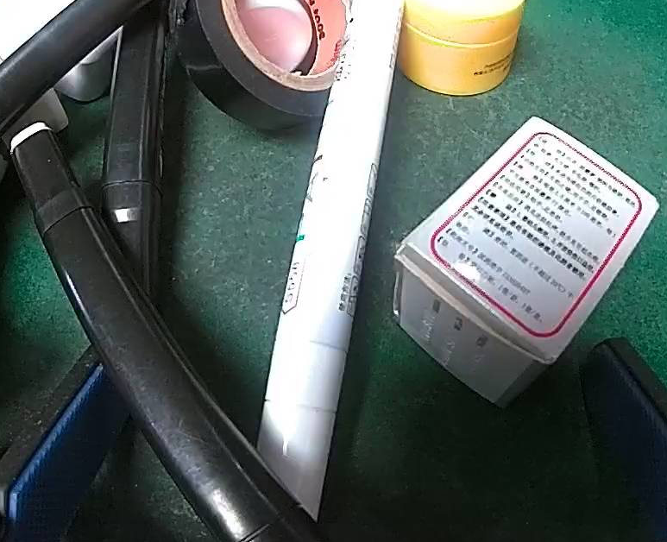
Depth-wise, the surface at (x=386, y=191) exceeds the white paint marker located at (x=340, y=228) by 1.2 inches.
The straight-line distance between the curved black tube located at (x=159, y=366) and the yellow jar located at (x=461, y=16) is 4.6 inches.
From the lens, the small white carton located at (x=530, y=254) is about 3.6 inches away.
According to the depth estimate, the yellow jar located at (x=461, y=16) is 5.1 inches from the camera.
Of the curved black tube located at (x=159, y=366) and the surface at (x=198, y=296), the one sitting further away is the surface at (x=198, y=296).
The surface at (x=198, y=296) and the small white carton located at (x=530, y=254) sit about 3.1 inches from each other.
